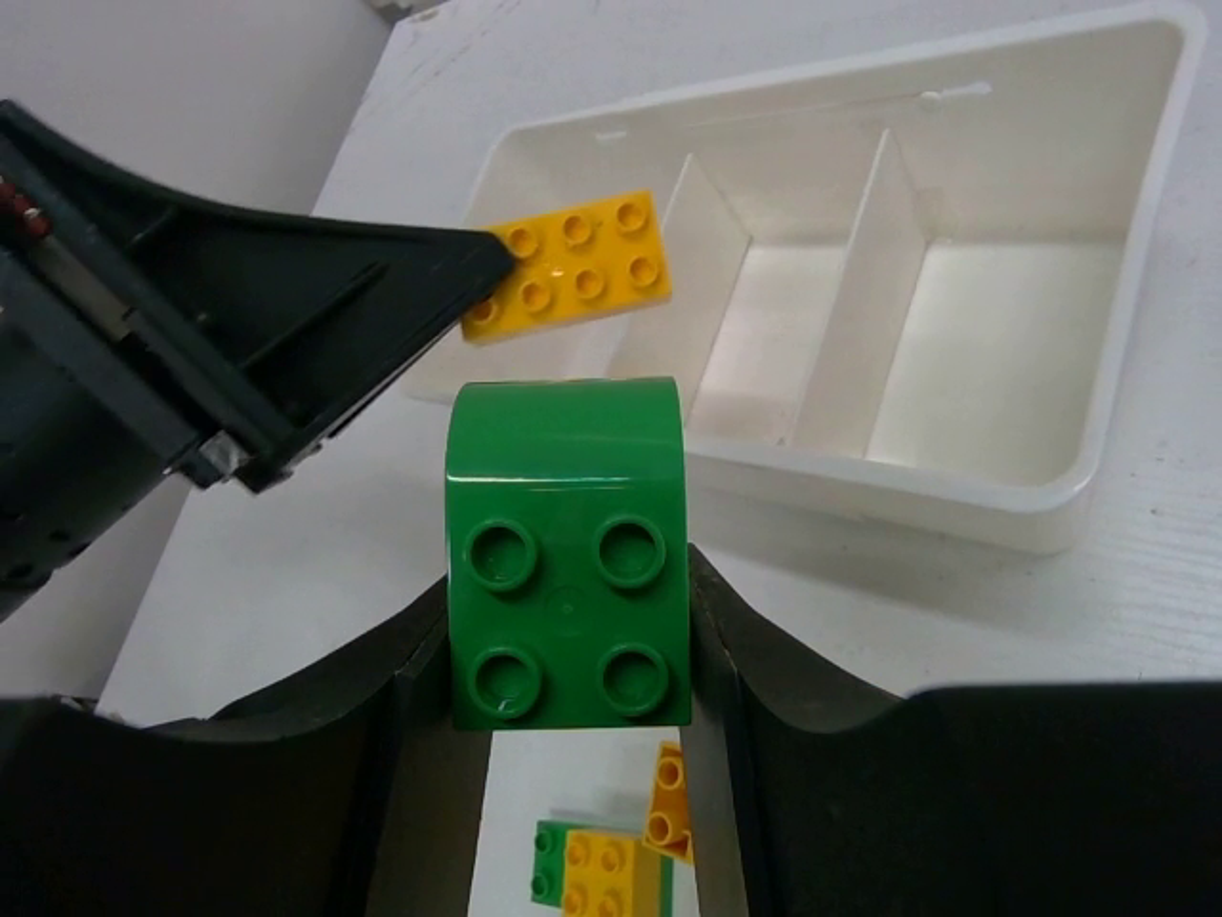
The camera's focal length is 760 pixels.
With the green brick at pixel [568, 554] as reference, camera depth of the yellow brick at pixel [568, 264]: farther.
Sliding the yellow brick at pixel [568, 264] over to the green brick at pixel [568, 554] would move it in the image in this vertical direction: down.
